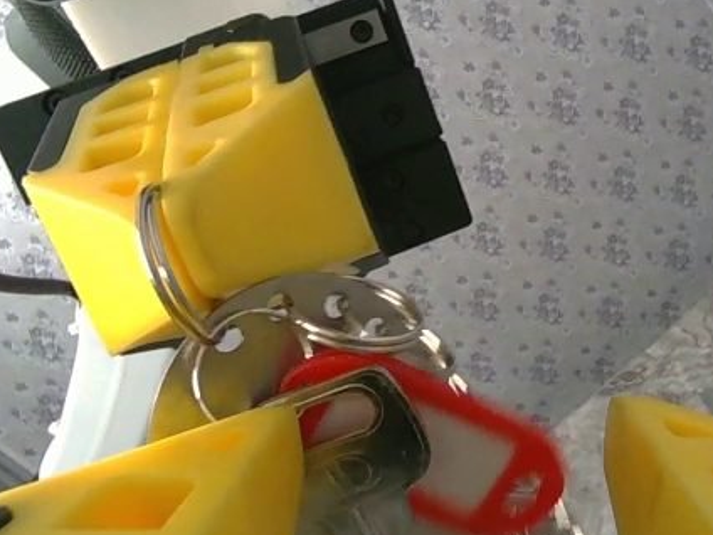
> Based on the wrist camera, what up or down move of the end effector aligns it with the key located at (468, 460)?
Moving 0.010 metres down aligns it.
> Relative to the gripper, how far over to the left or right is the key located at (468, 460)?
About 0.003 metres to the right.
